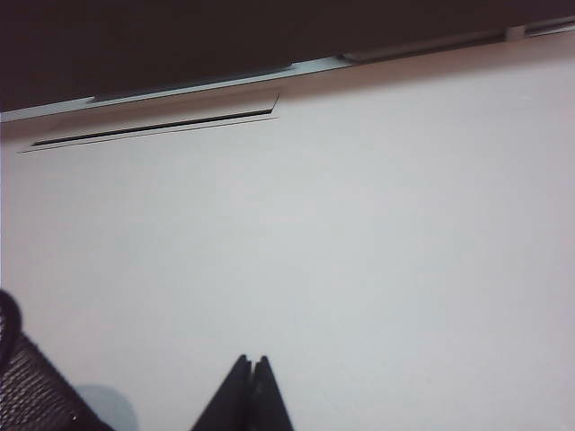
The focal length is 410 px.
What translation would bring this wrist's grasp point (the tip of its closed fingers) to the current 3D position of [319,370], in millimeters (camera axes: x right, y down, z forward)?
(23, 43, 115)

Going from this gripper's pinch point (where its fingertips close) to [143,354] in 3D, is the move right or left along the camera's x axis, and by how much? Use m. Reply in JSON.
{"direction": "left", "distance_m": 0.080}

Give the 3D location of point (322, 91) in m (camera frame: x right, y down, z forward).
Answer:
(0.041, -0.166, 0.551)

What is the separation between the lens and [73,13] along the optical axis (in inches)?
23.79

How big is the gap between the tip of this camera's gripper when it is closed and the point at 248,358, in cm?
13.8

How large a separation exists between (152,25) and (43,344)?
1.629 feet

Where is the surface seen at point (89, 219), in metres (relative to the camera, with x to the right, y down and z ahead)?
(-0.194, 0.005, 0.392)

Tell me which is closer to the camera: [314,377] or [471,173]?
[314,377]

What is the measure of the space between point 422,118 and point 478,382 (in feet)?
0.973

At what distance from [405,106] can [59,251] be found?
0.376 metres

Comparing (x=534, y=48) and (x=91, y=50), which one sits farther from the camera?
(x=91, y=50)

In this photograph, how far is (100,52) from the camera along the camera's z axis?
0.642m

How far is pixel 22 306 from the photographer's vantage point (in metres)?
0.306

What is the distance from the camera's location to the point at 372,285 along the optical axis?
0.251m

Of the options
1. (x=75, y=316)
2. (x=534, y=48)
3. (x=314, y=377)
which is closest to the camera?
(x=314, y=377)

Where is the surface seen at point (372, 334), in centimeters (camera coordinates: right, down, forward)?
(4.3, 6.5, 22.2)

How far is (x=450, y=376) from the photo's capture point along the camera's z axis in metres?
0.194

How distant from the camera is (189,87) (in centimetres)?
68.5

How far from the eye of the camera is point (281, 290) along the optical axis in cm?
26.3

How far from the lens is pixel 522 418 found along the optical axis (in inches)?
6.80

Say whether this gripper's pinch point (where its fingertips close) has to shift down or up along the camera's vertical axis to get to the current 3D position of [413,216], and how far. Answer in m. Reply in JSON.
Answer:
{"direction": "up", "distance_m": 0.035}

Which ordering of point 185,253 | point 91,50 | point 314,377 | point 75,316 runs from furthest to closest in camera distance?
point 91,50 → point 185,253 → point 75,316 → point 314,377

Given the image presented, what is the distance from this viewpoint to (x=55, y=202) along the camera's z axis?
439mm

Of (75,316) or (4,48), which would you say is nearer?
(75,316)

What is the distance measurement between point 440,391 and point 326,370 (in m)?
0.055

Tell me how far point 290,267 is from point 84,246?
19.5cm

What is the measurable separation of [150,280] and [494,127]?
12.88 inches
